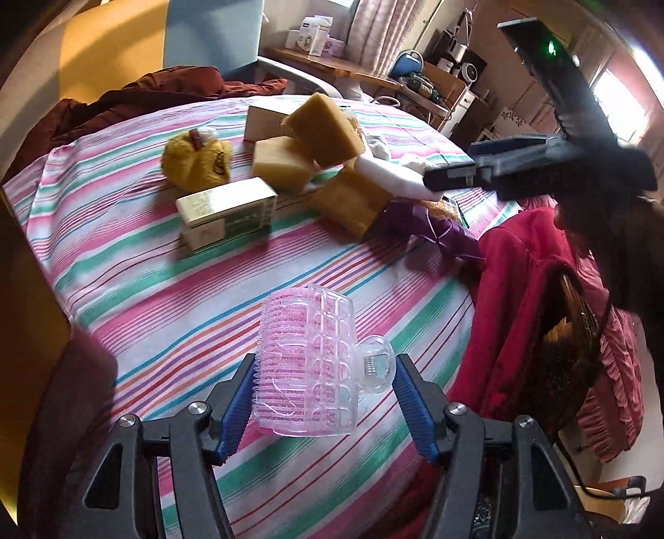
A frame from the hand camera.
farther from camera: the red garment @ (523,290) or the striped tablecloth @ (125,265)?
It's the red garment.

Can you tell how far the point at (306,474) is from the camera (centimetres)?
About 11.4 cm from the camera.

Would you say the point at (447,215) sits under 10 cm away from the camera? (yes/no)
No.

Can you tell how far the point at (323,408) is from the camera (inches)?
It's 3.7 in away.

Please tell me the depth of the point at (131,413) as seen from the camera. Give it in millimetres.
Somewhere near 98 mm.

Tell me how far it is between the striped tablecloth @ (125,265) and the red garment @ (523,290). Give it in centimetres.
That's roughly 33.9 cm.

